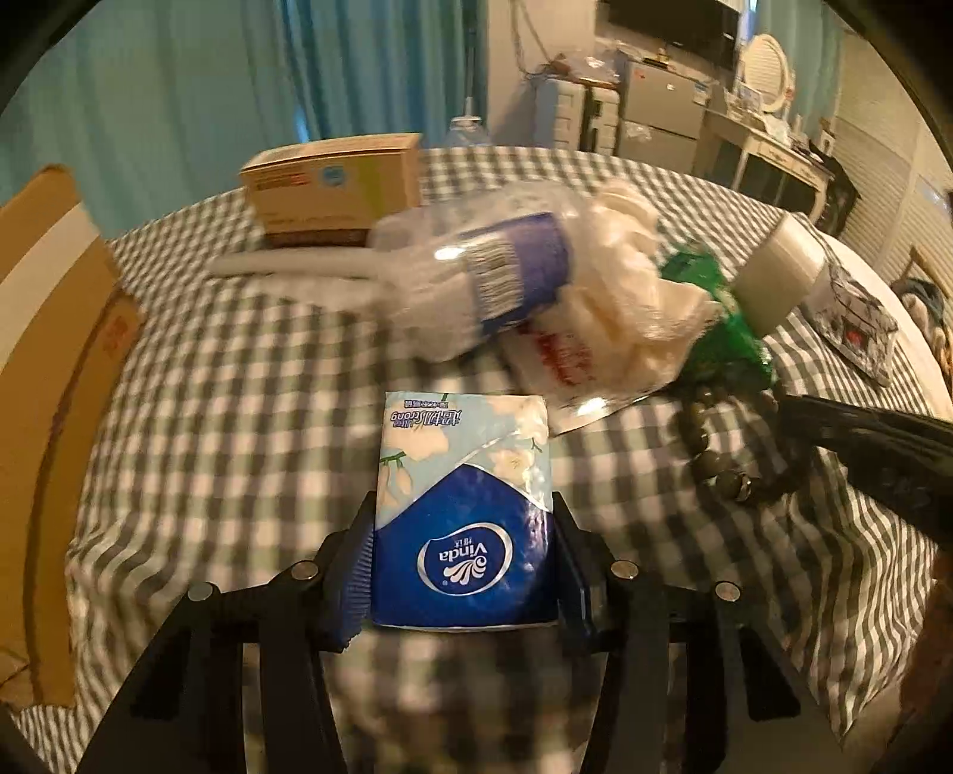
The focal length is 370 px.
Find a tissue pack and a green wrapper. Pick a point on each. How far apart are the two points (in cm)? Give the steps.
Tissue pack: at (464, 490), depth: about 10.1 cm
Green wrapper: at (729, 348), depth: about 12.0 cm
Gap in the image plane: about 11.8 cm
Depth gap = 12.0 - 10.1 = 1.9 cm
Straight-line distance = sqrt(gap in the image plane^2 + depth gap^2) = sqrt(11.8^2 + 1.9^2) = 12.0 cm
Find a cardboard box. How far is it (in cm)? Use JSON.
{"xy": [322, 192], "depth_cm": 16.5}
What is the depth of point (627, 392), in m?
0.133
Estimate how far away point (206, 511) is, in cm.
10.6
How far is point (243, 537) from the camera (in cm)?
10.2
